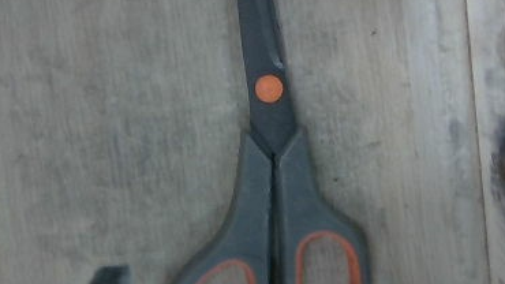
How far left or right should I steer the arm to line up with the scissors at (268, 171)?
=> Just about 1.5cm to the left.
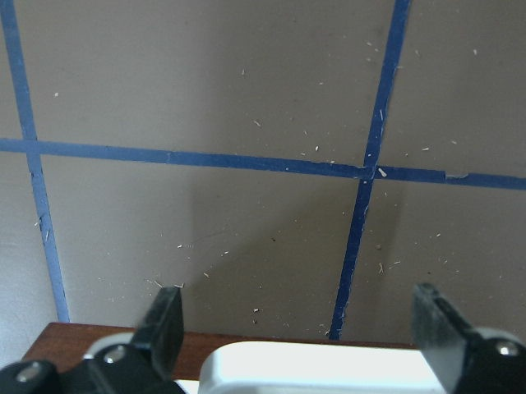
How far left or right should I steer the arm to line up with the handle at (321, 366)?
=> Just about 1.0cm to the right.
